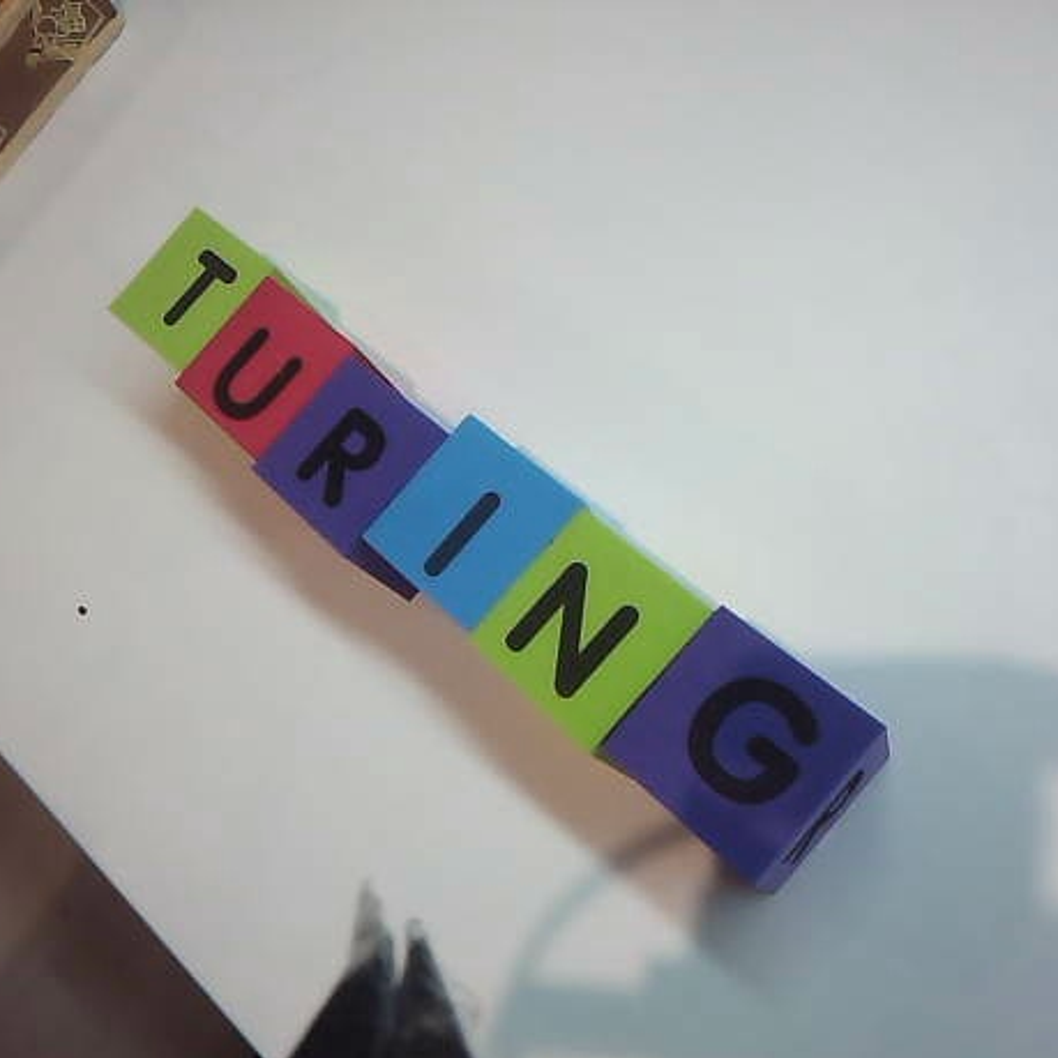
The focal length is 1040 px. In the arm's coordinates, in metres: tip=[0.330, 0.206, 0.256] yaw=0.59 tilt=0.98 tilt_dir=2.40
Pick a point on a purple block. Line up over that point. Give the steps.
Purple block: at (743, 738)
Where the gripper would land: (736, 976)
Error right in the picture: about 0.013 m
Error up in the picture: about 0.055 m
Picture right, in the arm's axes = (cos(yaw), sin(yaw)) = (cos(0.59), sin(0.59)) = (0.831, 0.556)
Picture up, in the arm's axes = (-sin(yaw), cos(yaw)) = (-0.556, 0.831)
Move = error right * picture right + error up * picture up = 0.013 * (0.831, 0.556) + 0.055 * (-0.556, 0.831) = (-0.020, 0.053) m
Target = tip + move = (0.330, 0.206) + (-0.020, 0.053) = (0.310, 0.259) m
Distance to move = sqrt((-0.020)^2 + 0.053^2) = 0.057 m
Lined up to begin with (within 0.02 m)? 0.057 >= 0.02, so no
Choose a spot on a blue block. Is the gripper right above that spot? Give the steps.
Blue block: at (482, 508)
Where the gripper would land: (736, 976)
Error right in the picture: about -0.057 m
Error up in the picture: about 0.127 m
Picture right, in the arm's axes = (cos(yaw), sin(yaw)) = (cos(0.59), sin(0.59)) = (0.831, 0.556)
Picture up, in the arm's axes = (-sin(yaw), cos(yaw)) = (-0.556, 0.831)
Move = error right * picture right + error up * picture up = -0.057 * (0.831, 0.556) + 0.127 * (-0.556, 0.831) = (-0.118, 0.074) m
Target = tip + move = (0.330, 0.206) + (-0.118, 0.074) = (0.212, 0.280) m
Distance to move = sqrt((-0.118)^2 + 0.074^2) = 0.139 m
Lined up (within 0.02 m)? 0.139 >= 0.02, so no
